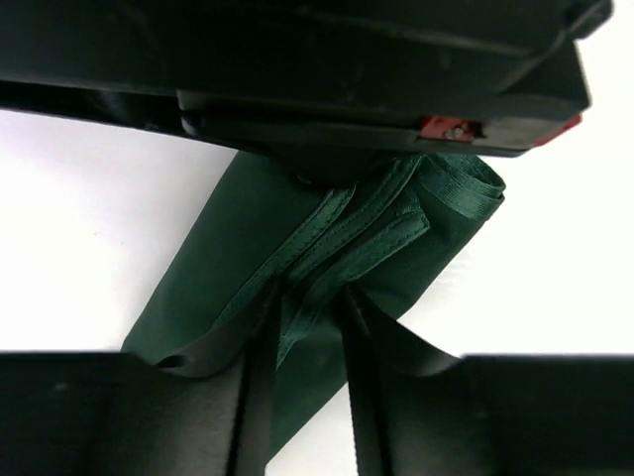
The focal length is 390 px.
What's the camera's distance to the surface at [601, 311]? [centimetres] Answer: 15.1 centimeters
What distance separates the surface at [291, 258] from the camera? [centimetres] Answer: 13.6 centimeters
What's the distance between the napkin seen at [229, 258] and the surface at [291, 258]? [centimetres] Answer: 2.6 centimeters
Let me know the depth of the napkin seen at [229, 258]. [centimetres] Answer: 14.6 centimeters
Which one's further back, the surface at [141, 405] or the surface at [90, 216]? Answer: The surface at [90, 216]
